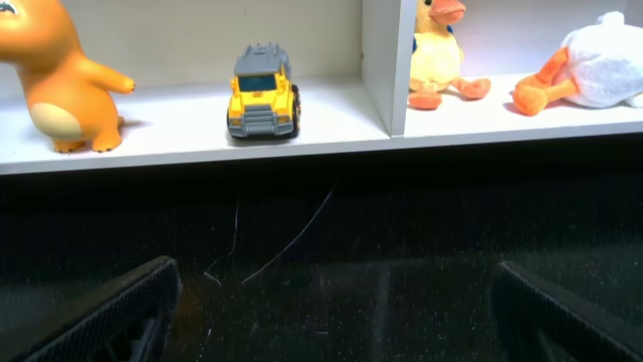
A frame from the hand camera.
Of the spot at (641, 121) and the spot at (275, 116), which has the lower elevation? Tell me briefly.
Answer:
Of the spot at (641, 121) and the spot at (275, 116), the spot at (641, 121) is lower.
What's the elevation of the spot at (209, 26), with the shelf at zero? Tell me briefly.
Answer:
Measured up from the shelf, the spot at (209, 26) is at 3 inches.
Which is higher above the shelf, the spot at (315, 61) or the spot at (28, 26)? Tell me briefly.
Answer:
Of the spot at (315, 61) and the spot at (28, 26), the spot at (28, 26) is higher.
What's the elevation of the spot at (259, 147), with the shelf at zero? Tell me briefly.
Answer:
The spot at (259, 147) is 0 inches above the shelf.
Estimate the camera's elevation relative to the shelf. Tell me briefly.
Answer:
The camera is 6 inches above the shelf.
